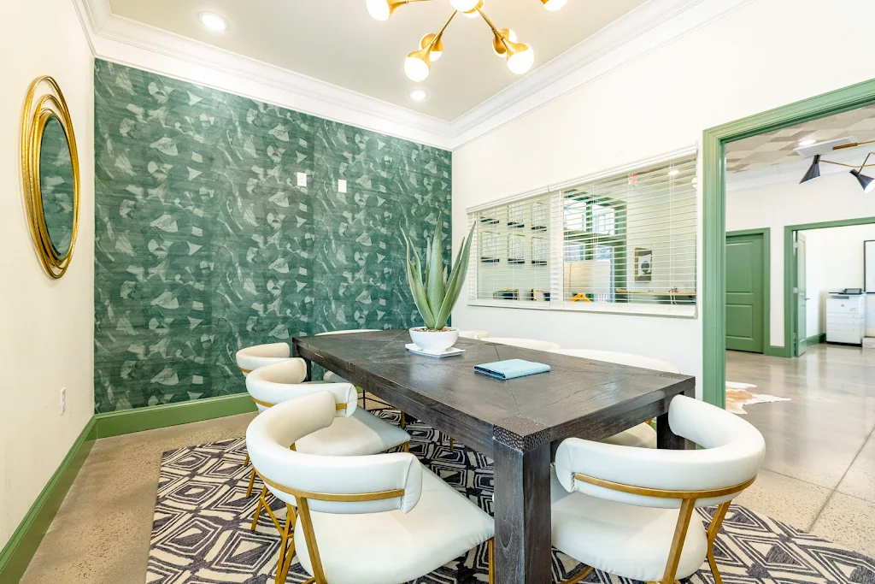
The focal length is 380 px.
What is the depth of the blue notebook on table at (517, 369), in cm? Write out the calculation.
Opposite edges: (480, 373), (545, 363)
True size ≈ 25.1 cm
Size in the image = √((545 - 480)² + (373 - 363)²) = 66 px
Depth = focal length × true size / size in the image = 380 × 25.1 / 66 = 144.5 cm
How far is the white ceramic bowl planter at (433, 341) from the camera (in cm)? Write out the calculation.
Opposite edges: (409, 334), (458, 336)
True size ≈ 23.8 cm
Size in the image = √((458 - 409)² + (336 - 334)²) = 49 px
Depth = focal length × true size / size in the image = 380 × 23.8 / 49 = 184.6 cm
